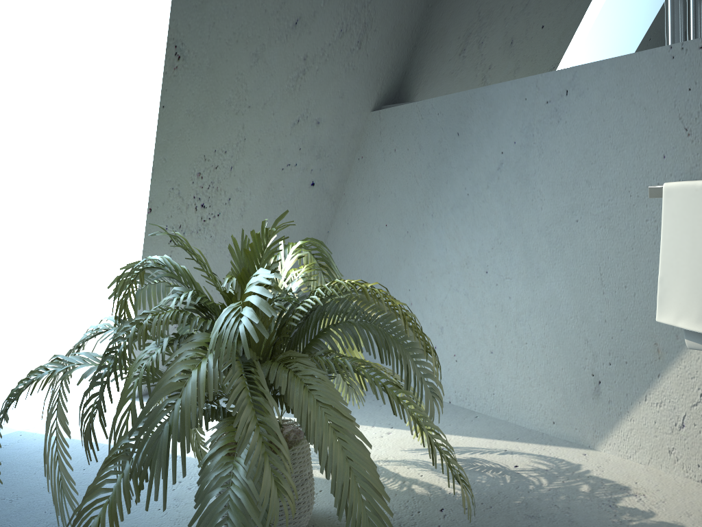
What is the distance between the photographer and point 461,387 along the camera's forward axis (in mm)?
2446

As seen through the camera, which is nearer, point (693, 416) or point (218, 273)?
point (693, 416)

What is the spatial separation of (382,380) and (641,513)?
138cm

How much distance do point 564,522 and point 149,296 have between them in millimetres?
1337

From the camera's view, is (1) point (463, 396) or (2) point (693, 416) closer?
(2) point (693, 416)

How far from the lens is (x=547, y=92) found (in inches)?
76.0

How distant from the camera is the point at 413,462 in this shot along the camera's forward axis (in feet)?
6.67

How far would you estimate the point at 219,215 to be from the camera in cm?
251

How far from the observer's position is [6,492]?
2.09 m

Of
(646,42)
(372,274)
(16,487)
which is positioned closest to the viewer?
(646,42)

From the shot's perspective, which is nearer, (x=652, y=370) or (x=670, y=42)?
(x=670, y=42)

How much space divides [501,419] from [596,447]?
15.3 inches

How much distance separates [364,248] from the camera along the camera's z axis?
9.18ft

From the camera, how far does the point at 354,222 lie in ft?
9.28

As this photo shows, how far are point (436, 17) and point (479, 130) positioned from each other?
56 centimetres

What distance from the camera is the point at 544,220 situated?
6.60ft

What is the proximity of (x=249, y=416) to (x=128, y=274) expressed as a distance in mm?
612

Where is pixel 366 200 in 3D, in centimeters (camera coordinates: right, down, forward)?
(7, -28, 273)

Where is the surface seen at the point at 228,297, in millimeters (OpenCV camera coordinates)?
(-327, 91, 1623)

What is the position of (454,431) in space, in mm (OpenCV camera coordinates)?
(383, 618, 2240)

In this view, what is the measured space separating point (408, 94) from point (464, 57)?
330mm

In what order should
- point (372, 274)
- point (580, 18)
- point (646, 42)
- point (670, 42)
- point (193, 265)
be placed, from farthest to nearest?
1. point (372, 274)
2. point (193, 265)
3. point (580, 18)
4. point (646, 42)
5. point (670, 42)

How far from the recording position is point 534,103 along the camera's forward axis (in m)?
1.97
